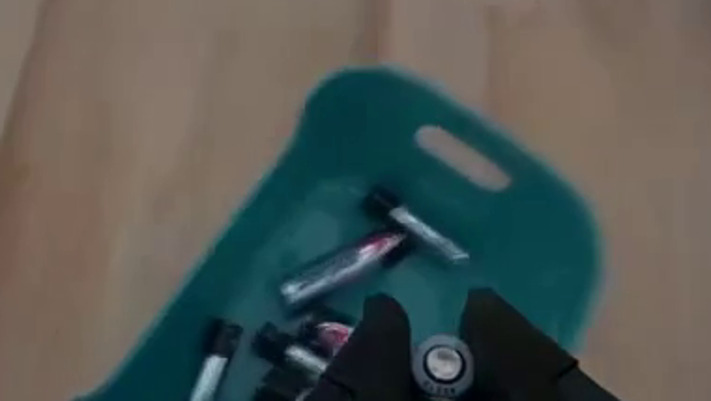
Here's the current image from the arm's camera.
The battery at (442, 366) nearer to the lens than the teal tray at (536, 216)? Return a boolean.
true
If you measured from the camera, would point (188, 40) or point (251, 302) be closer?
point (251, 302)
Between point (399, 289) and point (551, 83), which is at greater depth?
point (551, 83)
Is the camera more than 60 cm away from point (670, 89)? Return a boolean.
false
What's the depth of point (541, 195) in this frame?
19.5 cm
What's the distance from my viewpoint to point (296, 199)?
22.0 cm
